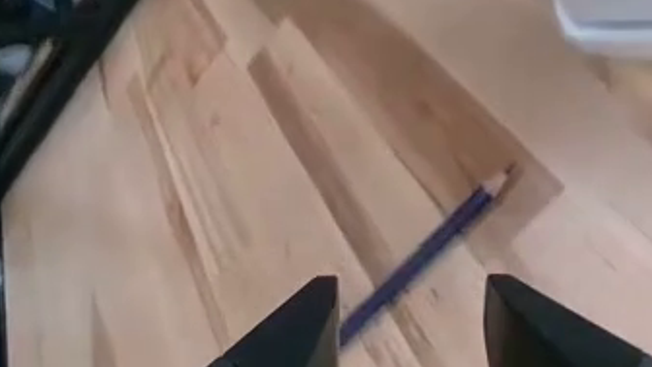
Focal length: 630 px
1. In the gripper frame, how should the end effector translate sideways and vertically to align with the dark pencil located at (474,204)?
Right by 3.6 centimeters and down by 3.8 centimeters
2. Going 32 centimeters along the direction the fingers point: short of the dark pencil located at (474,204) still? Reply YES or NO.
NO
